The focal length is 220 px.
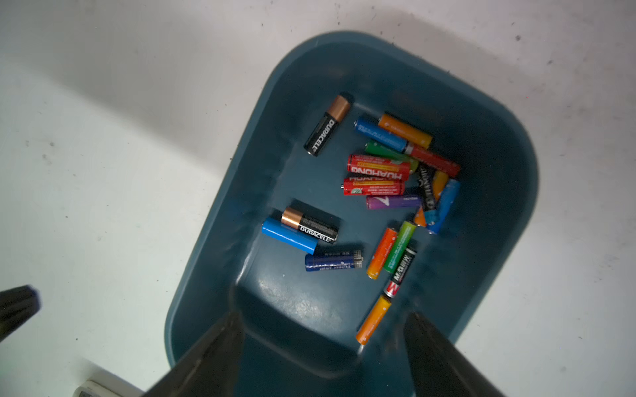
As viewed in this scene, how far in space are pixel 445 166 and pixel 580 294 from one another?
155 mm

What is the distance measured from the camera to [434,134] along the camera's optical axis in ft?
0.57

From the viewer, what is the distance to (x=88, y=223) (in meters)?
0.22

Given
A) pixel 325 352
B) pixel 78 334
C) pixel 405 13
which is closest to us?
pixel 405 13

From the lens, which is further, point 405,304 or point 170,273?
point 170,273

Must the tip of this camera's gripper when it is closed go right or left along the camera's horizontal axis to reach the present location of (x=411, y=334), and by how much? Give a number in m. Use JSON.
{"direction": "right", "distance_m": 0.039}

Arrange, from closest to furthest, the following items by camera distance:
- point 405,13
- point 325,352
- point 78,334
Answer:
point 405,13 → point 325,352 → point 78,334

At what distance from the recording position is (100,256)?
0.22 meters

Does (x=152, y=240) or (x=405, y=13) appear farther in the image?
(x=152, y=240)

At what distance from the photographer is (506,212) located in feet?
0.42

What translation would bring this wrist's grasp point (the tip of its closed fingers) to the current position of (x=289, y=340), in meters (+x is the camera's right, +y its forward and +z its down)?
(-0.027, 0.109, 0.071)

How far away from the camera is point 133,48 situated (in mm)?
197

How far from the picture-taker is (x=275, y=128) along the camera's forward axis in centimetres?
16.3

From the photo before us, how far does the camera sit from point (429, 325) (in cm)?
8.2

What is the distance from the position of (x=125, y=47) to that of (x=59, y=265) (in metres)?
0.21

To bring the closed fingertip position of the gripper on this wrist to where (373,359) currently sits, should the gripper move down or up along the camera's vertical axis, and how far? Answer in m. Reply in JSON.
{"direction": "down", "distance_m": 0.074}

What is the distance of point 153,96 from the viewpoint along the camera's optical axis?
0.20 meters

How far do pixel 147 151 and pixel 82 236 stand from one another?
107 mm

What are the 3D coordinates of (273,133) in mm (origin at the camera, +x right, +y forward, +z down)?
(-32, 164, -44)

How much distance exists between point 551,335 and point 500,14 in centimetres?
24.9

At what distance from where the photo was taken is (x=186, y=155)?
0.20 m

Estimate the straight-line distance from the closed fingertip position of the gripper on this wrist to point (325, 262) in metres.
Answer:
0.10

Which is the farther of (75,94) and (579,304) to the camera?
(75,94)

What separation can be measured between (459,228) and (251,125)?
154mm

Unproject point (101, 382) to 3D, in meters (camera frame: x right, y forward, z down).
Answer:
(-0.224, 0.231, 0.179)

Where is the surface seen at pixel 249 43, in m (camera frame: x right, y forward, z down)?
(-0.057, 0.189, -0.122)

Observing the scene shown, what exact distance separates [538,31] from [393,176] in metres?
0.15
